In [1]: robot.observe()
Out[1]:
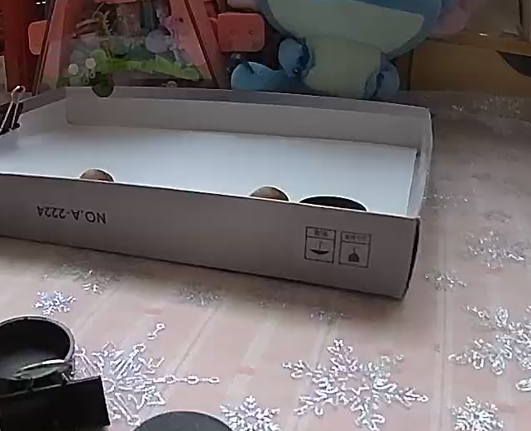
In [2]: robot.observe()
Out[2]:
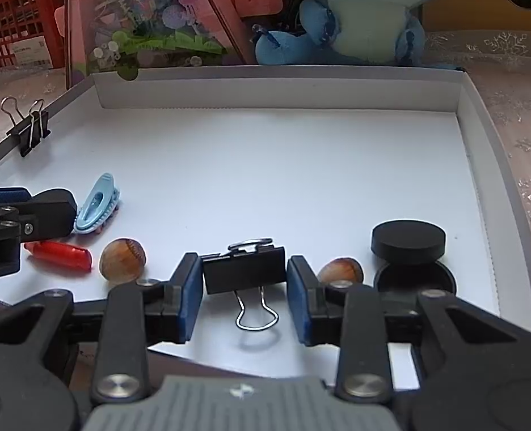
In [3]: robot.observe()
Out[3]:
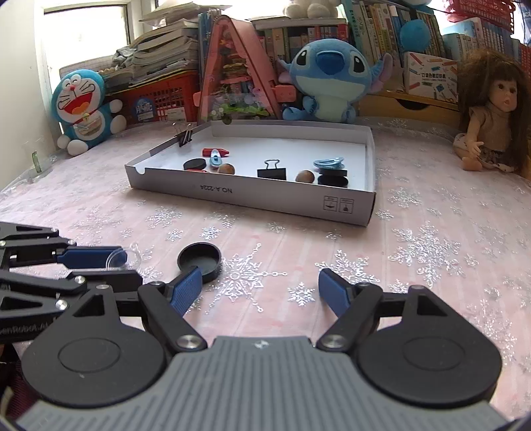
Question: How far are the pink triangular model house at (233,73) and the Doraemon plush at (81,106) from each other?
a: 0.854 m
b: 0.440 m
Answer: b

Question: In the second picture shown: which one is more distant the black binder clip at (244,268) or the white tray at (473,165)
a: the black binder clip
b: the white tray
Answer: b

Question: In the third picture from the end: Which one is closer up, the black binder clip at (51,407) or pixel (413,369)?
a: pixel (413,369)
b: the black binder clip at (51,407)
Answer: b

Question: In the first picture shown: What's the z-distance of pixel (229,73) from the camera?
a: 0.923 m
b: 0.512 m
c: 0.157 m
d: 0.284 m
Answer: b

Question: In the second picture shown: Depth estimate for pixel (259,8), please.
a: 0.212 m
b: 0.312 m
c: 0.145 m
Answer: b

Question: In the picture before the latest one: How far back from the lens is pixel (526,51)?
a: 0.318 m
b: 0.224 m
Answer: a

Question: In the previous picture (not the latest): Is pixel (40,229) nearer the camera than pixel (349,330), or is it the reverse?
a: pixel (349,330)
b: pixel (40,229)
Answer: a

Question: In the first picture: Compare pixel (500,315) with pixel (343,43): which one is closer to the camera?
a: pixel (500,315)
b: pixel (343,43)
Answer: a

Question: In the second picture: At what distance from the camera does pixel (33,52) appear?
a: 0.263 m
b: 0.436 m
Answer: b

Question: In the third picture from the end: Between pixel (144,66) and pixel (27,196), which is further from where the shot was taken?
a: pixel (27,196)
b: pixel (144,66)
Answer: b

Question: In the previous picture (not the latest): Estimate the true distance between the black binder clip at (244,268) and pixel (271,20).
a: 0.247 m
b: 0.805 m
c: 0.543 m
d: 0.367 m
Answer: a

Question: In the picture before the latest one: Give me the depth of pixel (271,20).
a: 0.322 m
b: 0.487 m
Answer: a

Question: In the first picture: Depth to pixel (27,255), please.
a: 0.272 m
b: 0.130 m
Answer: a

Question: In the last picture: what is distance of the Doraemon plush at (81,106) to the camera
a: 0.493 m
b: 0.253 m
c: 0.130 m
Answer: a

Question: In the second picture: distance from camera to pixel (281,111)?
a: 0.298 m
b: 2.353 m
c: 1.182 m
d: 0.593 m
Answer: a

